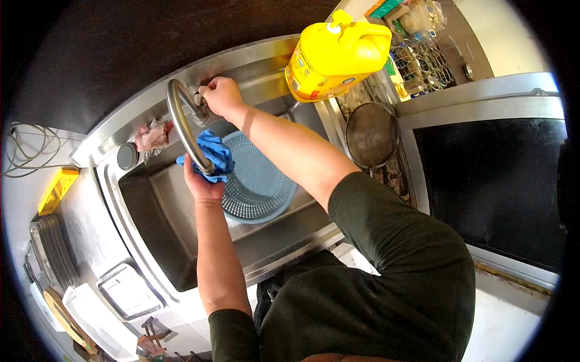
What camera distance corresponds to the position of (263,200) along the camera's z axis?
74.7 cm

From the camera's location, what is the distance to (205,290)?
273 mm

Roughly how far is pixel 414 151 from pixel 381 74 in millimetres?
293

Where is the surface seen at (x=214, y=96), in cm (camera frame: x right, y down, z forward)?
(-15.4, -18.1, 32.6)

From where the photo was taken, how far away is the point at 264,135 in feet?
1.04

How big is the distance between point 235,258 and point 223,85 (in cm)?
35.1

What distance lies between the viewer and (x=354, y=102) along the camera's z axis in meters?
0.54

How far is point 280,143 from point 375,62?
0.28 m

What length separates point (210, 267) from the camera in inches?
11.58

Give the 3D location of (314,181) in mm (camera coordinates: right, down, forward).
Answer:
(40, -6, 295)

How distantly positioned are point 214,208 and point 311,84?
34.0cm

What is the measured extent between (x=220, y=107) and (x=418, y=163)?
0.62 metres

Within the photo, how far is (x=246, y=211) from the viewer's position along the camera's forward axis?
2.240ft

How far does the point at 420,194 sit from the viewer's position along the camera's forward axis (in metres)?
0.57

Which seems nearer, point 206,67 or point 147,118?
point 206,67

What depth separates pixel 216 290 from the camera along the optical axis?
0.898 feet

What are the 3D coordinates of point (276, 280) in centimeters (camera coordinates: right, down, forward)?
(-4.2, 30.0, 52.9)

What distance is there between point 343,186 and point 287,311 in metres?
0.25

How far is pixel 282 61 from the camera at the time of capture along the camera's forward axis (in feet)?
1.46
